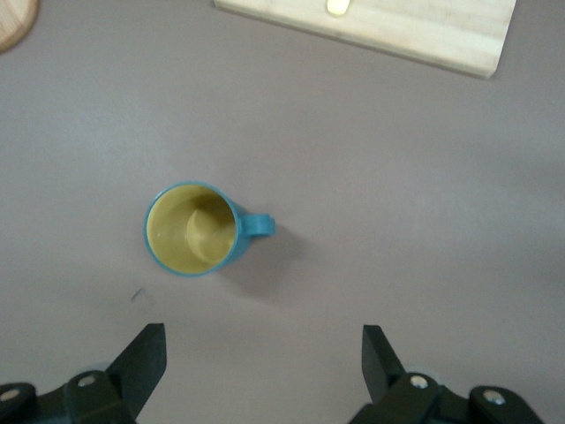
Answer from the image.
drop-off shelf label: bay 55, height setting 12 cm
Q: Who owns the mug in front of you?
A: Can't tell from the photo
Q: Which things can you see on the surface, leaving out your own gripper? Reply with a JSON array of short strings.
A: ["blue mug with yellow interior", "pale wooden board", "round-edged wooden object"]
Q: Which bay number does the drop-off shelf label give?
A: Bay 55
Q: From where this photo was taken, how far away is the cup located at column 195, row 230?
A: About 38.6 centimeters.
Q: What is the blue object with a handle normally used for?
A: Drinking beverages
